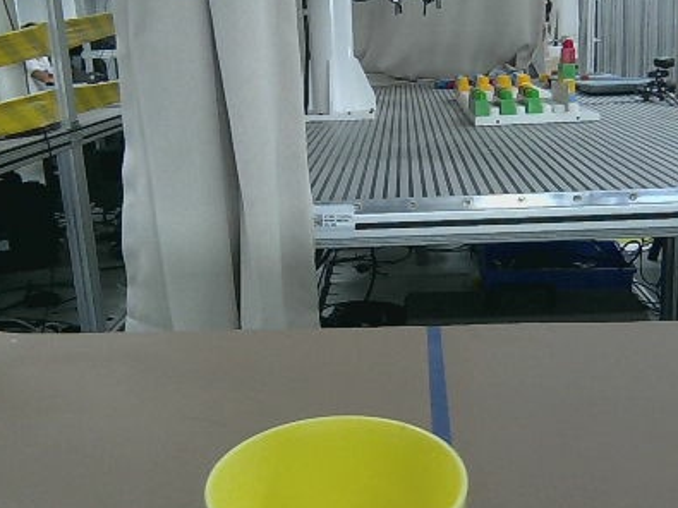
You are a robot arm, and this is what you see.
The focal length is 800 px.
1. Compute the depth of pixel (167, 289) in camera coordinates. A rough figure will do.
about 111 centimetres
2. From the camera's point of view, is pixel (234, 354) more than 130 centimetres away? Reply YES or NO.
NO
3. how far pixel (493, 381) from pixel (122, 24)
A rough figure will do.
about 79 centimetres
4. Which is the far one, pixel (117, 14) or pixel (493, 381)?
pixel (117, 14)
5. What's the range from the camera to pixel (186, 23)? A rough figure will do.
about 102 centimetres
6. Can you estimate how far pixel (296, 455) is from pixel (167, 289)? A rough figure will do.
about 86 centimetres
7. For this image, determine the depth of pixel (296, 455). A rough figure will do.
about 27 centimetres
8. Is pixel (122, 24) out past 60 centimetres from the camera? Reply YES or NO.
YES
